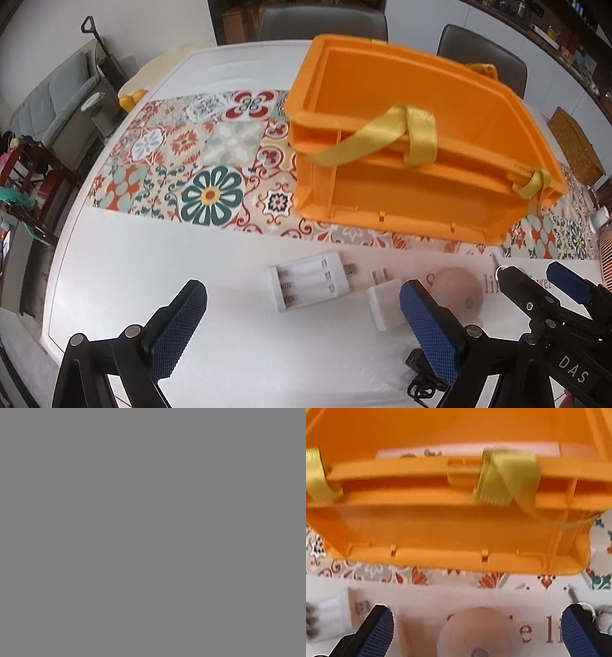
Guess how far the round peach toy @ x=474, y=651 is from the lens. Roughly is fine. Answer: 193 millimetres or so.
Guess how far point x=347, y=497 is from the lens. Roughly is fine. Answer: 181 millimetres or so.
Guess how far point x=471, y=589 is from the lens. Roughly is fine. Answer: 255 millimetres or so.
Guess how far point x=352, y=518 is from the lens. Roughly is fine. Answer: 231 millimetres or so.
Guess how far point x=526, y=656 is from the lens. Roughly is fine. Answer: 213 millimetres or so.
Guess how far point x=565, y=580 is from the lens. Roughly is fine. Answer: 241 millimetres or so.
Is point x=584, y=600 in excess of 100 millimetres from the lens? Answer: yep
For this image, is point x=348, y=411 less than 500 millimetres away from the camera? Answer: yep
